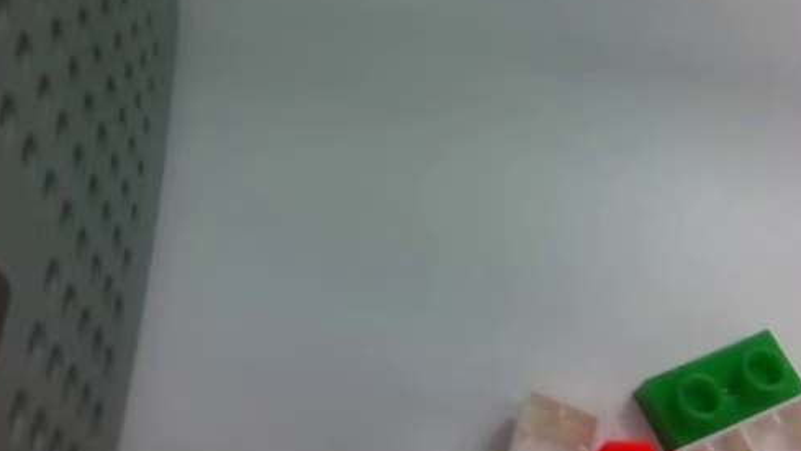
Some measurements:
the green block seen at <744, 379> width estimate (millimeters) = 14
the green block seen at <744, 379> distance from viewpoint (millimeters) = 207
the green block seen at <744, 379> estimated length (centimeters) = 3
